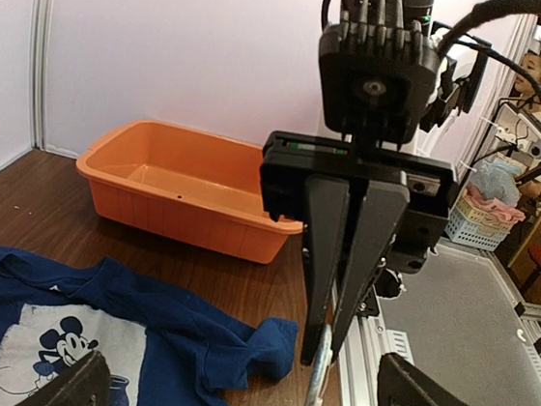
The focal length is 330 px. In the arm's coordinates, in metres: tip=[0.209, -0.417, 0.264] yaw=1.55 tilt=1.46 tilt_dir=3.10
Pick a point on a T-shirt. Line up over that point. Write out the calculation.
T-shirt: at (22, 315)
Going straight down, the gripper lands: below the picture
Offset right in the picture ≈ -0.233 m
Offset up in the picture ≈ 0.158 m
Picture right, in the arm's axes = (cos(yaw), sin(yaw)) = (cos(1.55), sin(1.55)) = (0.021, 1.000)
Picture up, in the arm's axes = (-sin(yaw), cos(yaw)) = (-1.000, 0.021)
Move = offset right × picture right + offset up × picture up = -0.233 × (0.021, 1.000) + 0.158 × (-1.000, 0.021) = (-0.163, -0.230) m
Target = tip + move = (0.209, -0.417) + (-0.163, -0.230) = (0.046, -0.647) m
Length of the move = √((-0.163)² + (-0.230)²) = 0.282 m
Lined up before moving (within 0.02 m)? 0.282 ≥ 0.02, so no
